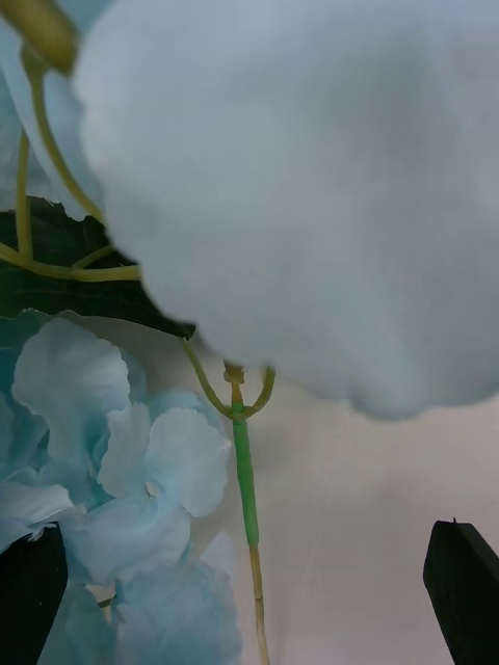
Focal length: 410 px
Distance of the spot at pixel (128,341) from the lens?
around 0.150 m
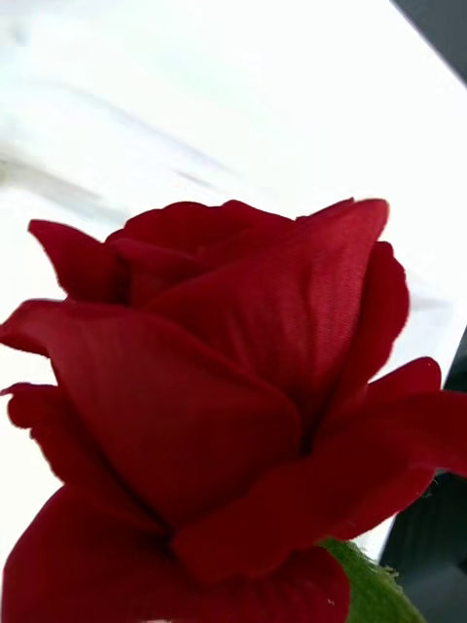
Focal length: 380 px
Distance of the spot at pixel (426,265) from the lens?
around 0.373 m
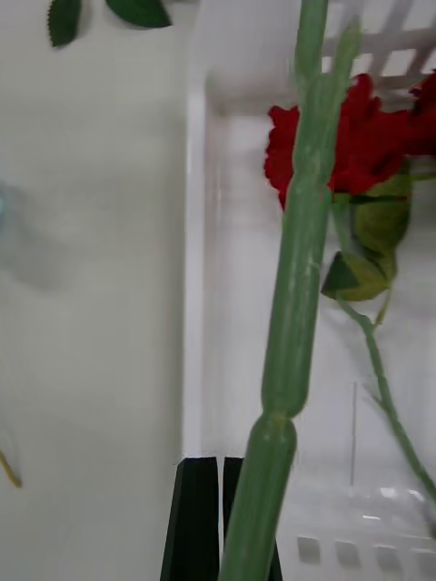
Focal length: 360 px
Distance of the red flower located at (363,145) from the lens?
around 0.194 m
